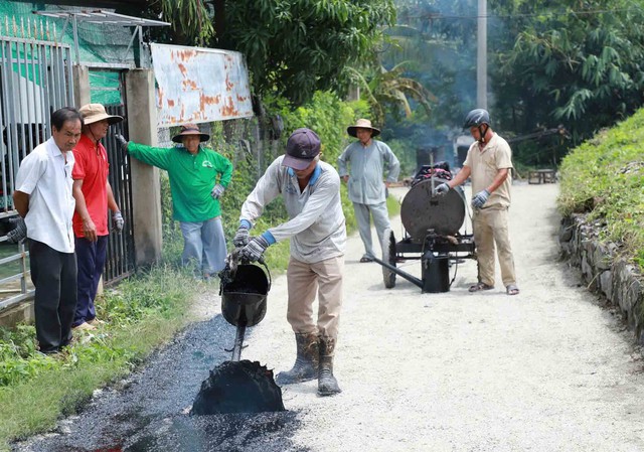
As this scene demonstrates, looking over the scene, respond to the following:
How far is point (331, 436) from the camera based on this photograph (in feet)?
20.2

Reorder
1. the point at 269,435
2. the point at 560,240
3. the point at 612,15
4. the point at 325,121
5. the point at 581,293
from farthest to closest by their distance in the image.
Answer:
the point at 612,15 → the point at 325,121 → the point at 560,240 → the point at 581,293 → the point at 269,435

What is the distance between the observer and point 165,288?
1038 cm

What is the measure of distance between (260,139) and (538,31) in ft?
63.7

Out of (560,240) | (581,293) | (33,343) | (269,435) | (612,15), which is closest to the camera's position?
(269,435)

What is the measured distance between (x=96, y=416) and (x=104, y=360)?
3.52 feet

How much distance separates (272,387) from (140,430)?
0.90 metres

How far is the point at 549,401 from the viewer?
22.3 feet

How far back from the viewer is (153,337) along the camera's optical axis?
866 cm

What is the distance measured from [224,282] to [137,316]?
2.83 m

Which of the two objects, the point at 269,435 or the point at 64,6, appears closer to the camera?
the point at 269,435

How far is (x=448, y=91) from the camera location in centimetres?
3716

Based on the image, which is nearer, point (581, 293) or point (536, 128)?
point (581, 293)

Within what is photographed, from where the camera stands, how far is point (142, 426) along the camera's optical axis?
653 centimetres

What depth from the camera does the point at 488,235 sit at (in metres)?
11.2

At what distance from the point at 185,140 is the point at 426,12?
25.6 metres

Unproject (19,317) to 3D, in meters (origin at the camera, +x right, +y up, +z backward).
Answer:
(-2.50, -0.76, -8.36)

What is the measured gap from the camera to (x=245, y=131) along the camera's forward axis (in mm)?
15906

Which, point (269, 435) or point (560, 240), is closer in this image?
point (269, 435)

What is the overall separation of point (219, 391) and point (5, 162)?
3.12 metres

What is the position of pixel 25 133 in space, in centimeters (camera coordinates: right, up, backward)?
(-256, 80, -871)

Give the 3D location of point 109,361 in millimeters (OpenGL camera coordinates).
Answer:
(-1637, -1045, -7766)

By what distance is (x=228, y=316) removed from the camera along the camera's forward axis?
695 centimetres
